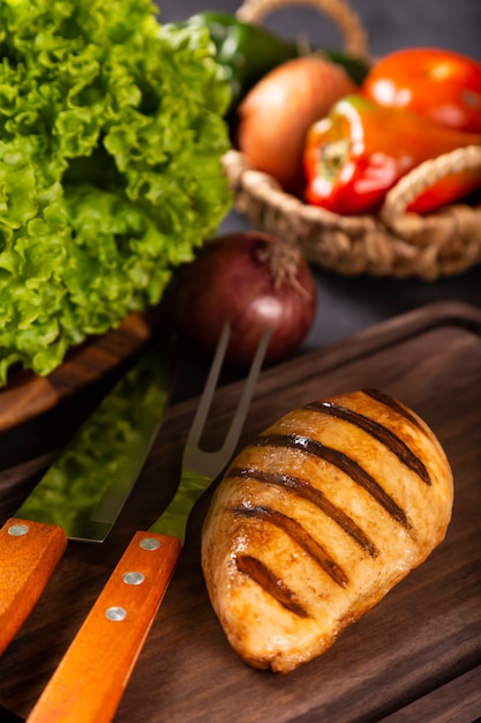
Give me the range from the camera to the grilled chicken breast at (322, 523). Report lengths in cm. 63.9 cm.
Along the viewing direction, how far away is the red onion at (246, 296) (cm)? 81.4 cm.
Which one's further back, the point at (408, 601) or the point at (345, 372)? The point at (345, 372).
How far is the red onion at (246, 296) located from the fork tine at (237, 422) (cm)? 10.2 cm.
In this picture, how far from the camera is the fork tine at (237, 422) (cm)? 73.9 cm.
